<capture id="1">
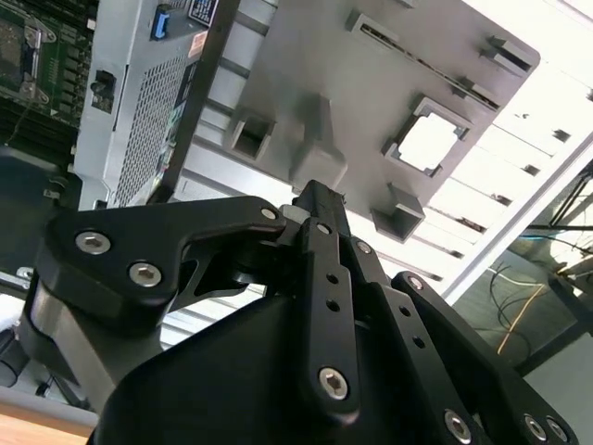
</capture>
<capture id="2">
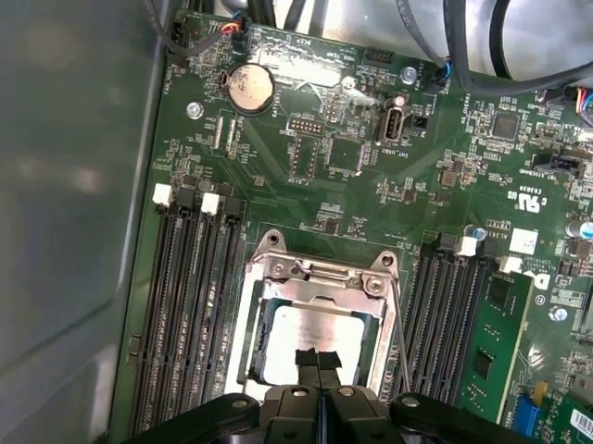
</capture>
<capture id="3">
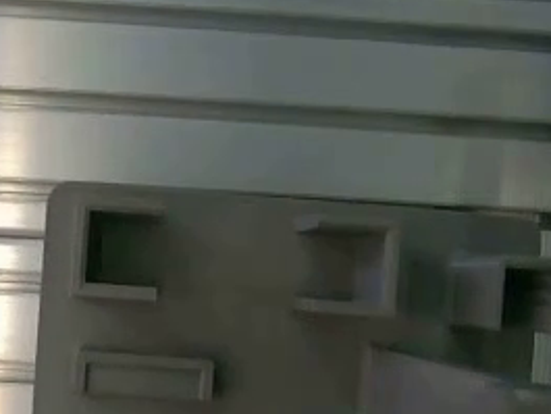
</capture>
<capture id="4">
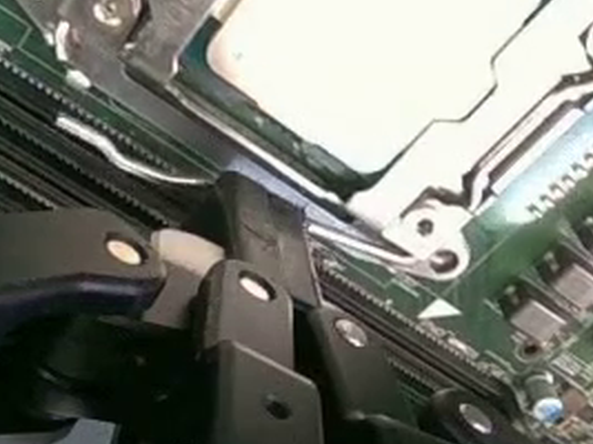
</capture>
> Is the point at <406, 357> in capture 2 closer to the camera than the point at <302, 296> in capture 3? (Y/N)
Y
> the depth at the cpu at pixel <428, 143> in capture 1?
34 centimeters
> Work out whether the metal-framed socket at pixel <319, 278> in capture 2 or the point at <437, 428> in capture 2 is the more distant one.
The metal-framed socket at pixel <319, 278> in capture 2
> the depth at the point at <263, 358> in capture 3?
36 centimeters
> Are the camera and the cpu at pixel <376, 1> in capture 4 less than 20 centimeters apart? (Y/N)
Y
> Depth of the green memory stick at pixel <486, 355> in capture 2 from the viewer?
17 centimeters
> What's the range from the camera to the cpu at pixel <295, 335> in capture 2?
17 centimeters
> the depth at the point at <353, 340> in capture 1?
8 centimeters
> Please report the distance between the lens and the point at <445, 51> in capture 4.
15 centimeters
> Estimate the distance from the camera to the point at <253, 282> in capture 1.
11 centimeters
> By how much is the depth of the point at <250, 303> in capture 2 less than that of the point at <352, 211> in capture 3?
19 centimeters
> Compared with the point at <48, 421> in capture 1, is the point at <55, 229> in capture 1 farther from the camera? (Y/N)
N
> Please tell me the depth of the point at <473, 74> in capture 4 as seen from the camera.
16 centimeters
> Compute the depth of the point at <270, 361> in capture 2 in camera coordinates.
17 centimeters
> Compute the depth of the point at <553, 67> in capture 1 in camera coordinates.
32 centimeters
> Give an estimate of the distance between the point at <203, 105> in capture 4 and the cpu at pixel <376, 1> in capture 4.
3 centimeters
